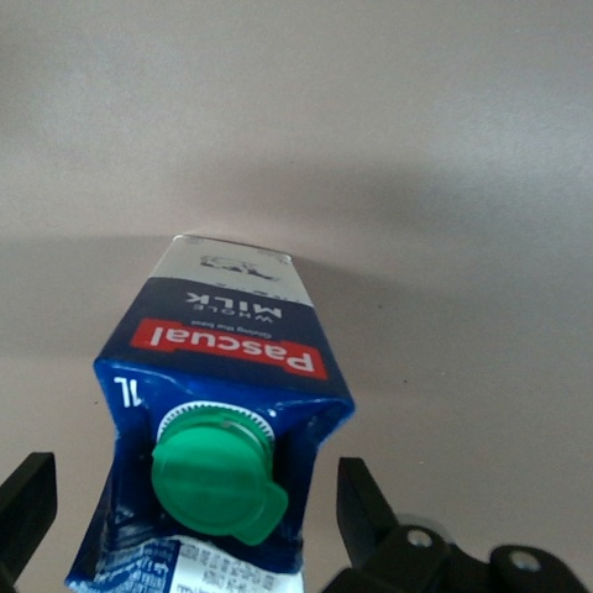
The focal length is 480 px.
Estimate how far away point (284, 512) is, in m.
0.126
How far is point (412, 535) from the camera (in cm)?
10.5
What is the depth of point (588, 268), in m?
0.304
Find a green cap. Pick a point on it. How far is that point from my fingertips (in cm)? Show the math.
Where the fingertips would meet: pixel (197, 482), depth ≈ 16.4 cm
Green cap: pixel (214, 484), depth ≈ 11.7 cm
Forward = object depth - fingertip depth = 11.7 - 16.4 = -4.7 cm
Right of the fingertips ≈ 0.7 cm
Down from the fingertips ≈ -1.7 cm
Straight-line distance = √(forward² + right² + down²) = √((-4.7)² + 0.7² + (-1.7)²) = 5.0 cm
